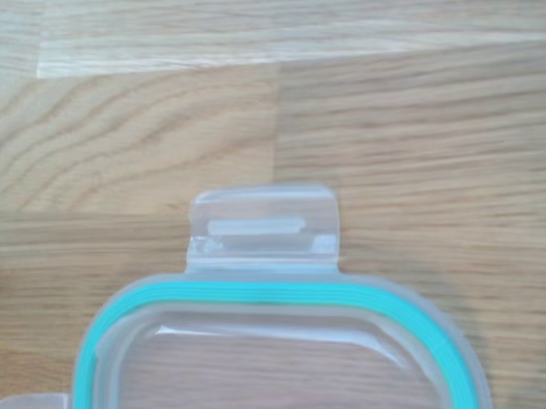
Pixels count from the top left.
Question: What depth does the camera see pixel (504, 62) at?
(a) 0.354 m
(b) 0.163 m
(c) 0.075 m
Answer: (b)

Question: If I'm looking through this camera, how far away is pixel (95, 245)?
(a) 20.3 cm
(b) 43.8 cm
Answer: (a)

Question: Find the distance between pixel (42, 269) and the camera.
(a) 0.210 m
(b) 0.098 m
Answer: (a)

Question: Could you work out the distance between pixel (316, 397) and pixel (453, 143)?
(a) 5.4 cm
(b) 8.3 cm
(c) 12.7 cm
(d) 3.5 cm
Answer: (b)

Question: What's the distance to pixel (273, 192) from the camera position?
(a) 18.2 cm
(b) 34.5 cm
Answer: (a)

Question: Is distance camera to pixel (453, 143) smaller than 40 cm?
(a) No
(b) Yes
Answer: (b)

